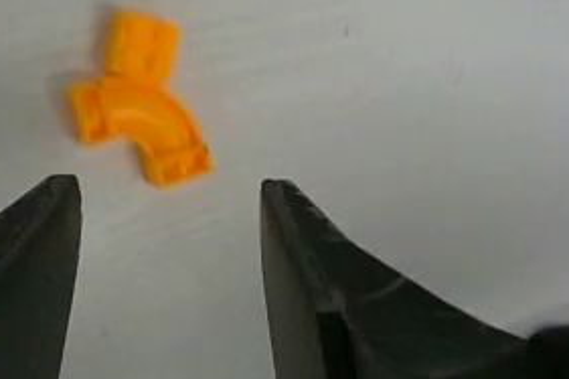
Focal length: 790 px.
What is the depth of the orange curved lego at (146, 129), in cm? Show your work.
Real size ≈ 4.3 cm
Edge pixels: (74, 87), (212, 168)
Size in the image = √((212 − 74)² + (168 − 87)²) = 160 px
Distance = focal length × real size / size in the image = 790 × 4.3 / 160 = 21.2 cm
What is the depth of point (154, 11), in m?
0.212
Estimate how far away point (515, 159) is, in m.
0.263
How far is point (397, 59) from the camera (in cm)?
24.3
